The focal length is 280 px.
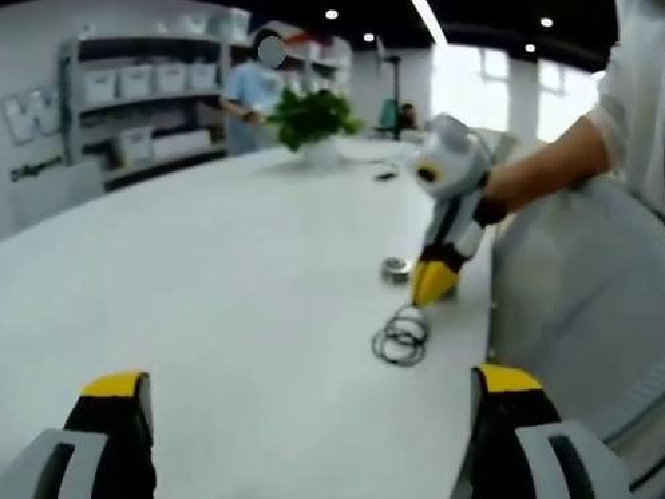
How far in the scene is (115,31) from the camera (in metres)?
1.450

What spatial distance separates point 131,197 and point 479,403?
1.008m

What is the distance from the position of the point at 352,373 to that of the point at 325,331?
61 millimetres

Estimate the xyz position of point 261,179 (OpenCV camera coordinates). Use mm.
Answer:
(-227, -225, 883)

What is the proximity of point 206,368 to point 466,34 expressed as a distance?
19.295 feet

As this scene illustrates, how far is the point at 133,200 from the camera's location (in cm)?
72.7

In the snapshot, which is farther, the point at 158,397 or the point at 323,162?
the point at 323,162

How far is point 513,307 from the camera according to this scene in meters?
0.315

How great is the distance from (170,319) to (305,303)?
0.527ft

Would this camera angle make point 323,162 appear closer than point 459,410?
No

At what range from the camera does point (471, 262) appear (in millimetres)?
414

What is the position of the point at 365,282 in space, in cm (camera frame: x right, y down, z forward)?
(4.4, 4.3, 36.6)

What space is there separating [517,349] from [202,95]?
2.985 meters

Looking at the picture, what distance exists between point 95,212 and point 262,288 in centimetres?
71.2

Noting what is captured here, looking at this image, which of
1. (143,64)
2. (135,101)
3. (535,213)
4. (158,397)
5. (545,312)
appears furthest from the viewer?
(143,64)

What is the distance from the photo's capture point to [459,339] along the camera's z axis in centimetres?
27.2

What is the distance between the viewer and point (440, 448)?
0.164 metres

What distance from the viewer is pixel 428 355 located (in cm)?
25.4

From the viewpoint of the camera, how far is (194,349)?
0.811 ft

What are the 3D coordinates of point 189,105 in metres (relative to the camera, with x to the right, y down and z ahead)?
(-1.509, -1.560, 2.498)

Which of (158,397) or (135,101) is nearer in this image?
(158,397)

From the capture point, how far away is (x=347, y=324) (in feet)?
0.970

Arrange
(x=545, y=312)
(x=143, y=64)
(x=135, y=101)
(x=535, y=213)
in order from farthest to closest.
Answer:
1. (x=143, y=64)
2. (x=135, y=101)
3. (x=535, y=213)
4. (x=545, y=312)
